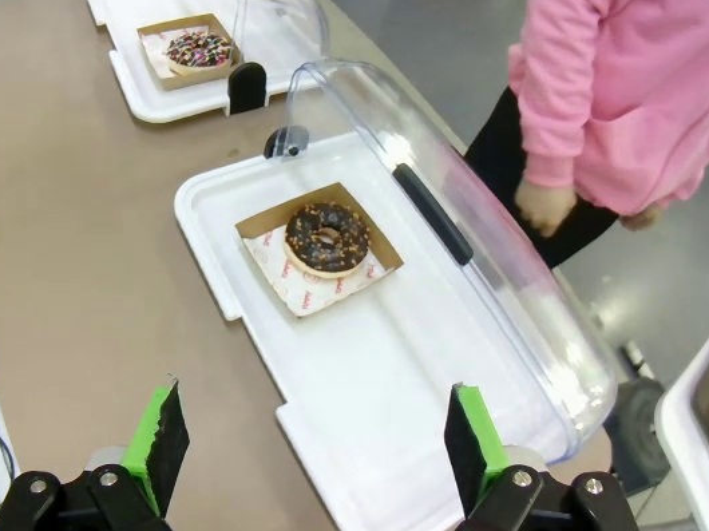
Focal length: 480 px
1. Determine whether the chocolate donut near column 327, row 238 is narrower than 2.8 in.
no
